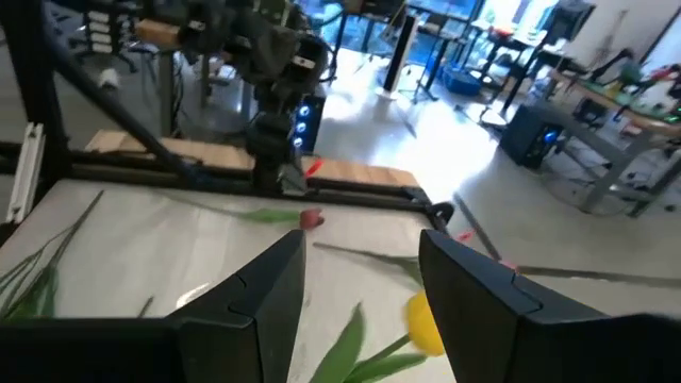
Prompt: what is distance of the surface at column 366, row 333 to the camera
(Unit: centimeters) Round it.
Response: 51 centimeters, roughly.

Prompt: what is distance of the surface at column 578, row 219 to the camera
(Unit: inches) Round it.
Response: Estimated at 115 inches.

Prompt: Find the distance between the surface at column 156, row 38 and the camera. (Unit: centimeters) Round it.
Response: The camera is 153 centimeters from the surface at column 156, row 38.

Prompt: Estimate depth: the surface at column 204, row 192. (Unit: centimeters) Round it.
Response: Close to 69 centimeters.

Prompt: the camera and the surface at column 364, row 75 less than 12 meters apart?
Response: Yes

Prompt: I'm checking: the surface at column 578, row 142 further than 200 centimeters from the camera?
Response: Yes

